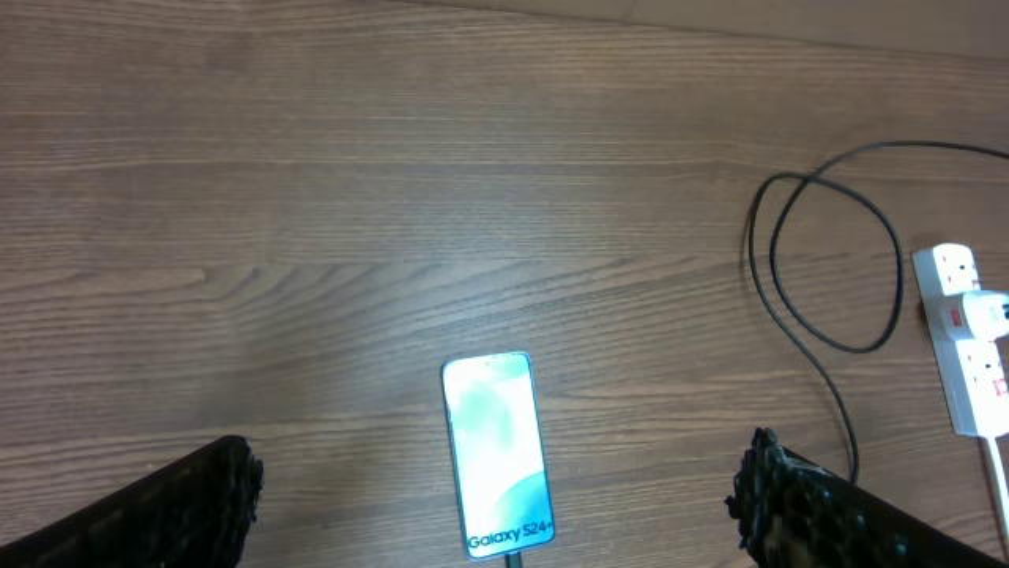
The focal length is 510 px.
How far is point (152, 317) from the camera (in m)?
0.384
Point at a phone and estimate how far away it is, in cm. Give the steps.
Pixel: (506, 507)
Edge pixels: (455, 461), (541, 449)
Apparent size = √((541 − 455)² + (461 − 449)²) = 87 px
True size ≈ 7.1 cm
Depth = focal length × true size ÷ apparent size = 510 × 7.1 ÷ 87 = 41.6 cm
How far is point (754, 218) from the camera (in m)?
0.531
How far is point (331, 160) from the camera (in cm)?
43.9
